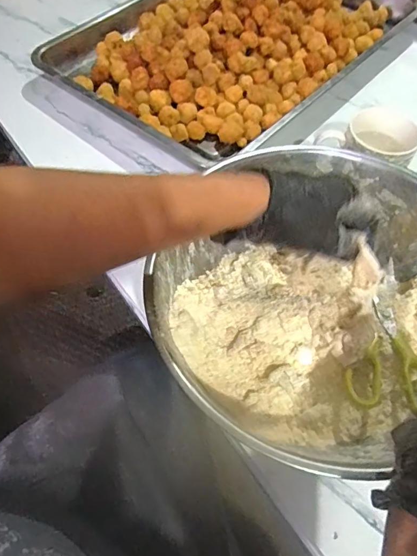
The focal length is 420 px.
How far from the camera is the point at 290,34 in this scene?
28.26 inches

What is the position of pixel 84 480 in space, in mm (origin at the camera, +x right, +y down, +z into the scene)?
(-124, 203, 398)

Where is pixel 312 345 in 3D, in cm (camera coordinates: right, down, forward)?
(9.3, 6.2, 37.6)

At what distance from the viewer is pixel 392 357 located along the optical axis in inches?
15.47

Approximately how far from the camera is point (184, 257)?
0.42 meters

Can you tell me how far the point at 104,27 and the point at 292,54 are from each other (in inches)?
12.73

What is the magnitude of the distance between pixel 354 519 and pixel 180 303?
243mm

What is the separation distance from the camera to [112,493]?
1.302ft

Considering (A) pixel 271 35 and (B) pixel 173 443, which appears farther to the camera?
(A) pixel 271 35

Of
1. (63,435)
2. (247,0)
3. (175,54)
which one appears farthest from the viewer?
(247,0)

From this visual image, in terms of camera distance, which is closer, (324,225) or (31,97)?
(324,225)

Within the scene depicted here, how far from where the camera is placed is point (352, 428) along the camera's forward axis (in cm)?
36.6

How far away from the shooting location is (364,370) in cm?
39.1

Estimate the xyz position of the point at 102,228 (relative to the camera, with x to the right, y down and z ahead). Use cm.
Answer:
(-6.9, -3.1, 27.2)

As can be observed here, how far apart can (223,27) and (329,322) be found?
1.764 ft

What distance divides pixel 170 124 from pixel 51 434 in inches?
17.70

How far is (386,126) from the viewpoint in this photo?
1.835ft

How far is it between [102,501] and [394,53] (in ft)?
2.83

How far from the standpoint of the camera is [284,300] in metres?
0.40

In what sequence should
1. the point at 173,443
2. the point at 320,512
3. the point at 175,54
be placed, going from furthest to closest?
the point at 175,54 → the point at 173,443 → the point at 320,512

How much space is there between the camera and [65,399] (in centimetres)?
48.2

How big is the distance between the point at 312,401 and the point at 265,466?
0.248ft

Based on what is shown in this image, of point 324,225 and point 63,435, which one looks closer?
point 324,225
